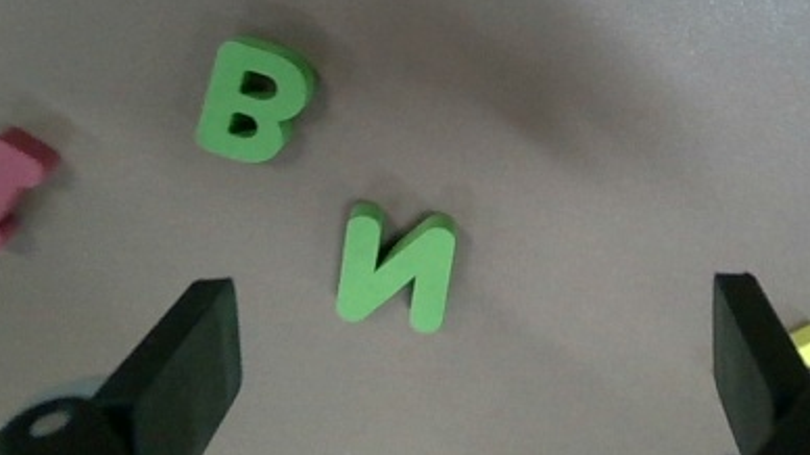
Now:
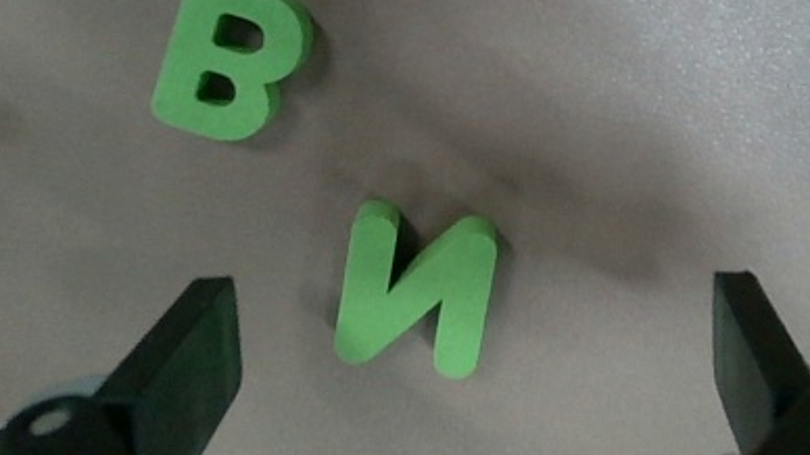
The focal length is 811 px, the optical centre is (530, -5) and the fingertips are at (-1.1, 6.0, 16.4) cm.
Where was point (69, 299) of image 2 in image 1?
[140, 274]
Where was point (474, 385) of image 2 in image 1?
[441, 337]
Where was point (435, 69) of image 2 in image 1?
[408, 106]
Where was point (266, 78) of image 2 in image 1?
[279, 117]
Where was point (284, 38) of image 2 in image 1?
[292, 88]
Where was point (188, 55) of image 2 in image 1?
[221, 101]
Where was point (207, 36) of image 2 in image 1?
[235, 87]
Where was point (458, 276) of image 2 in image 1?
[426, 260]
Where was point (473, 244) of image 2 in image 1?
[437, 236]
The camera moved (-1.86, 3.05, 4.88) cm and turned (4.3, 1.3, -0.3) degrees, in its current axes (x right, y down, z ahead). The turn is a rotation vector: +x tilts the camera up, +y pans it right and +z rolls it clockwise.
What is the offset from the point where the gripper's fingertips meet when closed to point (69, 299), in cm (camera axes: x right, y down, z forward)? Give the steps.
In image 1: (140, 274)
Lens distortion: small
With the camera's turn undone = (140, 274) rotated by (-4.3, -1.3, 0.3) degrees = (103, 346)
Disparity in y = 346 - 299 = 47 px
Pixels from centre = 346 - (-5) = 351 px
Depth = (focal length * move down - pixels from centre * move ahead) / disparity = (811 * 3.05 - 351 * 4.88) / 47 = (2473.55 - 1712.88) / 47 = 760.67 / 47 = 16.2 cm
Right of the camera ≈ -9.3 cm
Down from the camera ≈ 6.2 cm
From the fingertips = (right, down, depth) - fingertips = (-9.3, 6.2, 16.2) - (-1.1, 6.0, 16.4) = (-8.2, 0.2, -0.2) cm
Between the fingers? no
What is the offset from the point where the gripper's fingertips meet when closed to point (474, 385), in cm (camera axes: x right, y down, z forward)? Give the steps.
In image 1: (441, 337)
Lens distortion: small
With the camera's turn undone = (441, 337) rotated by (-4.3, -1.3, 0.3) degrees = (417, 412)
Disparity in x = 417 - 474 = -57 px
Pixels from centre = 417 - 530 = -113 px
Depth = (focal length * move right - pixels from centre * move ahead) / disparity = (811 * (-1.86) - (-113) * 4.88) / (-57) = (-1508.46 - (-551.44)) / (-57) = -957.02 / (-57) = 16.8 cm
Right of the camera = (x - centre x) * depth / focal length = (474 - 530) * 16.8 / 811 = -1.2 cm
Down from the camera = (y - centre y) * depth / focal length = (385 - (-5)) * 16.8 / 811 = 8.1 cm
From the fingertips = (right, down, depth) - fingertips = (-1.2, 8.1, 16.8) - (-1.1, 6.0, 16.4) = (-0.1, 2.1, 0.4) cm
Between the fingers? no
